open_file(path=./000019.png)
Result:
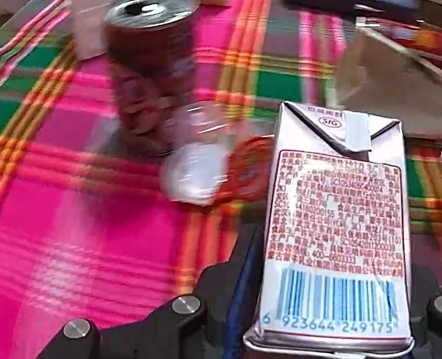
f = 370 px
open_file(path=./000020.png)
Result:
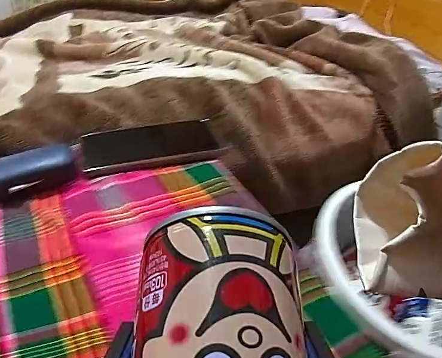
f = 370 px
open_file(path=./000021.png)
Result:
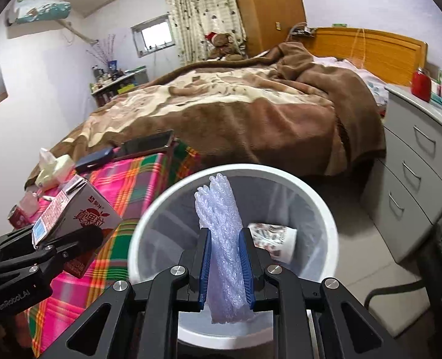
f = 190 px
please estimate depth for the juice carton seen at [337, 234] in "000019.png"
8.2 cm
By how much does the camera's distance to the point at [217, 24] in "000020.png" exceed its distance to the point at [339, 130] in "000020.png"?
51.8 cm
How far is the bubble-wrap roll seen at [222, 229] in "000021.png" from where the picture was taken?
12.2 cm
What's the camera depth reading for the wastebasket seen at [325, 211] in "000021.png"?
18.7 cm
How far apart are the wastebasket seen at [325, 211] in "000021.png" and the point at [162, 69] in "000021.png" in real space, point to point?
276.4 cm
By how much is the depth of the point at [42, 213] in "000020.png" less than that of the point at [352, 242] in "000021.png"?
28.7 cm
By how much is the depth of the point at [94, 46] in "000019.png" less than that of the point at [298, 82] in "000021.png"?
42.4 cm
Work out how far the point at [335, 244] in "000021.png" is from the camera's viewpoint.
15.4 cm
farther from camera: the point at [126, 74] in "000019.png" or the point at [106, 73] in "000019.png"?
The point at [106, 73] in "000019.png"
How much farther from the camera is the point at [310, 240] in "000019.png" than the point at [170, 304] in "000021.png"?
2.7 cm
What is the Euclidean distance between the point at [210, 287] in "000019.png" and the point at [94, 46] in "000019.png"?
25.2 cm
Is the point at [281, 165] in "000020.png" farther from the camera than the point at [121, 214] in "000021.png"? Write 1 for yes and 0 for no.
1
